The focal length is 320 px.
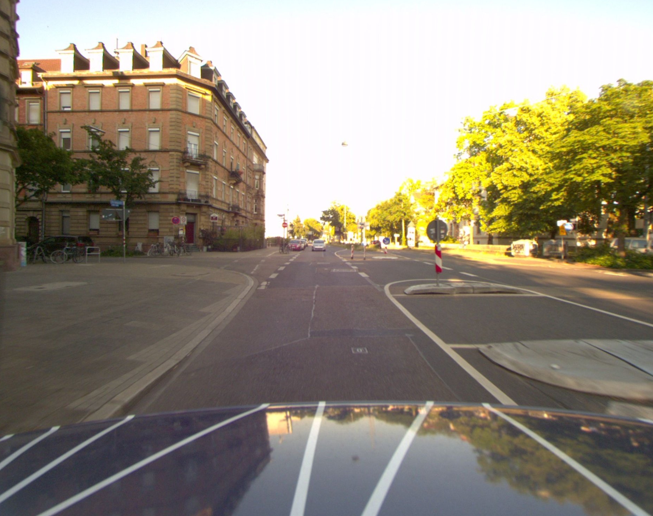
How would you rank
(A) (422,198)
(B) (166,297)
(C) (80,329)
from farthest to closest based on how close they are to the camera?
(A) (422,198)
(B) (166,297)
(C) (80,329)

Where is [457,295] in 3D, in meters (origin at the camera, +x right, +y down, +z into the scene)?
(3.43, 0.97, 8.50)

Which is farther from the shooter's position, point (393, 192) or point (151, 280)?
point (393, 192)

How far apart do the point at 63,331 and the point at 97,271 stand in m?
9.32

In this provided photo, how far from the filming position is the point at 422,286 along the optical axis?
10505mm

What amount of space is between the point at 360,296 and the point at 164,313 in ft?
15.8

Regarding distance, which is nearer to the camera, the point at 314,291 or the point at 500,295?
the point at 500,295

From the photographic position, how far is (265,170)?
184ft

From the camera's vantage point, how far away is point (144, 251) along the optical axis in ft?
91.8

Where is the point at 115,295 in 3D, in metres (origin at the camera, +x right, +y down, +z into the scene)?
(-5.35, 0.93, 8.04)

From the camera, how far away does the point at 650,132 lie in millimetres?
17812

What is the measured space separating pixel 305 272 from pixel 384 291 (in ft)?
20.9

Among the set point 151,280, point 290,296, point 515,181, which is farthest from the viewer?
point 515,181

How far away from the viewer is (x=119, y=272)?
506 inches

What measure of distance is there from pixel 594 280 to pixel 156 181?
2818cm

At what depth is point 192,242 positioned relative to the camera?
29669 millimetres

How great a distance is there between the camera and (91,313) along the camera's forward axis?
20.6 ft

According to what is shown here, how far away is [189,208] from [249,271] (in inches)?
650

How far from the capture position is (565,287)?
34.4 feet

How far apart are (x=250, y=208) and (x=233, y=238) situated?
1722 centimetres

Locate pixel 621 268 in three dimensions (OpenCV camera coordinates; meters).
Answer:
(17.52, 0.58, 19.27)

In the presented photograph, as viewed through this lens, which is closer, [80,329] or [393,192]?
[80,329]

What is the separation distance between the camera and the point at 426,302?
7.95 m
